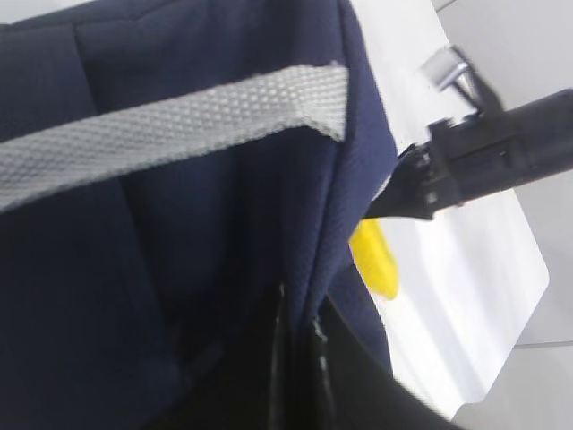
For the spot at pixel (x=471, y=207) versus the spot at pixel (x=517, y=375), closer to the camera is the spot at pixel (x=471, y=207).
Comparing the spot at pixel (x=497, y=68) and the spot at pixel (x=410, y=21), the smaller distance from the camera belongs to the spot at pixel (x=410, y=21).
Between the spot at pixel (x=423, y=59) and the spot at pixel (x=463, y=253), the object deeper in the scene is the spot at pixel (x=423, y=59).
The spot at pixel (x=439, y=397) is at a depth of 497 mm.
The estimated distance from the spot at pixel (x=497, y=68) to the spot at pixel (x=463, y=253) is 539 mm.
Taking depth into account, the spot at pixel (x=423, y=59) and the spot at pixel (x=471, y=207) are 266 mm apart.
